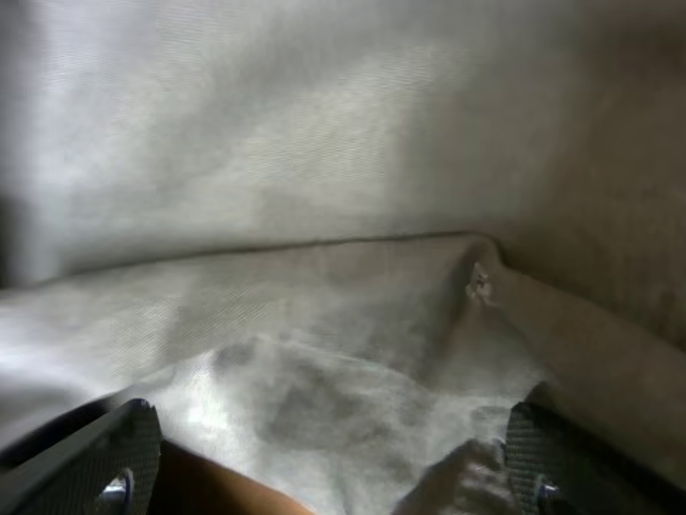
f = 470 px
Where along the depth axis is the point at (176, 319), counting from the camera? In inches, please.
4.1in
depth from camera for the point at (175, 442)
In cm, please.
11.8cm
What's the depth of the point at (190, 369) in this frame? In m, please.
0.109m
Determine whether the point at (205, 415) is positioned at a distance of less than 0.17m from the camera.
Yes
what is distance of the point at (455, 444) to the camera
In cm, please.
9.7cm
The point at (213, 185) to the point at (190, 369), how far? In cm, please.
4.5cm
